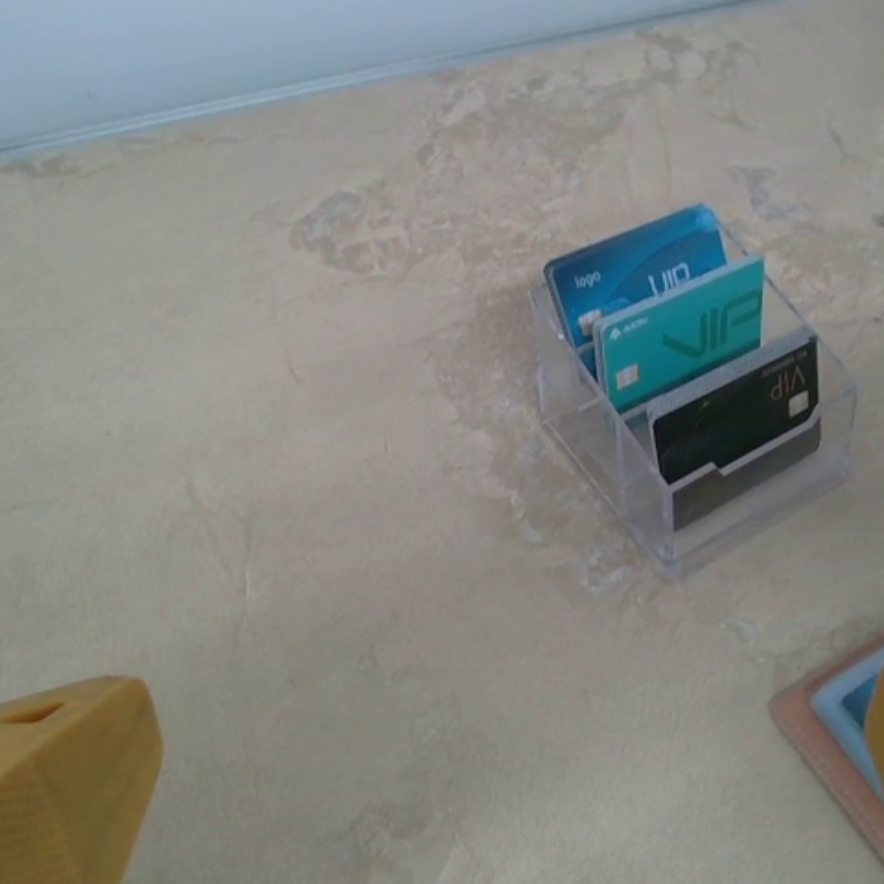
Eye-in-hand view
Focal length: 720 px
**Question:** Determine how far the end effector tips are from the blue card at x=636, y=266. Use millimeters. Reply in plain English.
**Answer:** Measured from the fingertips, the blue card at x=636, y=266 is 244mm away.

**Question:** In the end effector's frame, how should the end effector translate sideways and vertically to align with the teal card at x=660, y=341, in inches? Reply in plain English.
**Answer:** The alignment correction needed for the teal card at x=660, y=341 in the gripper frame is 2.5in to the right and 0.9in down.

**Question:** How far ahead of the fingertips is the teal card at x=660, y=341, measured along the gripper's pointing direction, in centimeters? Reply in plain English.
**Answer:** Moving straight along its axis, the tool tip reaches the level of the teal card at x=660, y=341 after 21.7cm.

